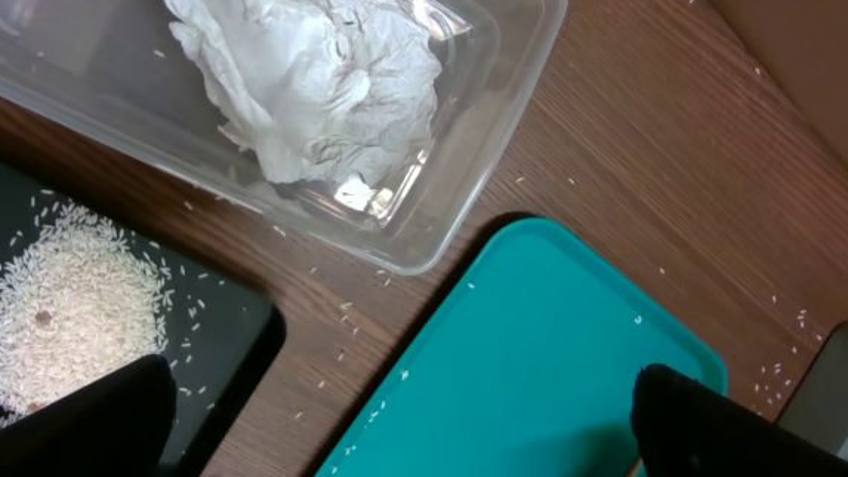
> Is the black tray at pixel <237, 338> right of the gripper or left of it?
Left
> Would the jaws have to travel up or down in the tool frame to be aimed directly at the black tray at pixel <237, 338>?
Down
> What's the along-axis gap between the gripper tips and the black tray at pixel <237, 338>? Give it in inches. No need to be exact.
8 in
